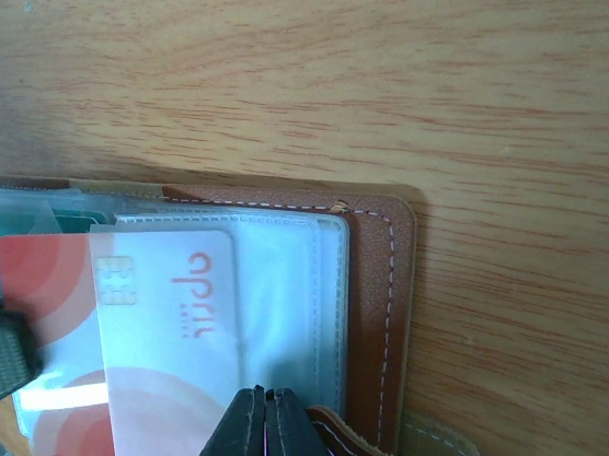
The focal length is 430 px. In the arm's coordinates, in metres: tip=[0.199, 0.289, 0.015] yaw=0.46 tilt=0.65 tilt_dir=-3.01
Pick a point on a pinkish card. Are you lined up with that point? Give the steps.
Pinkish card: at (168, 328)
Going straight down, the gripper lands at: (284, 396)
Offset right in the image: about -0.019 m
Offset up in the image: about 0.017 m
Image right, in the arm's axes = (cos(yaw), sin(yaw)) = (cos(0.46), sin(0.46)) = (0.896, 0.444)
Image up, in the arm's axes = (-sin(yaw), cos(yaw)) = (-0.444, 0.896)
Move = offset right * image right + offset up * image up = -0.019 * (0.896, 0.444) + 0.017 * (-0.444, 0.896) = (-0.025, 0.007) m
New position = tip + move = (0.199, 0.289) + (-0.025, 0.007) = (0.174, 0.296) m
Distance to move = sqrt((-0.025)^2 + 0.007^2) = 0.026 m
Lined up (within 0.02 m)? 0.026 >= 0.02, so no
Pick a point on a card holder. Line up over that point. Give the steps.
Card holder: at (370, 295)
Going straight down, the gripper lands at: (284, 396)
Offset right in the image: about 0.020 m
Offset up in the image: about 0.029 m
Image right, in the arm's axes = (cos(yaw), sin(yaw)) = (cos(0.46), sin(0.46)) = (0.896, 0.444)
Image up, in the arm's axes = (-sin(yaw), cos(yaw)) = (-0.444, 0.896)
Move = offset right * image right + offset up * image up = 0.020 * (0.896, 0.444) + 0.029 * (-0.444, 0.896) = (0.005, 0.035) m
New position = tip + move = (0.199, 0.289) + (0.005, 0.035) = (0.204, 0.324) m
Distance to move = sqrt(0.005^2 + 0.035^2) = 0.035 m
Lined up before moving (within 0.02 m)? 0.035 >= 0.02, so no
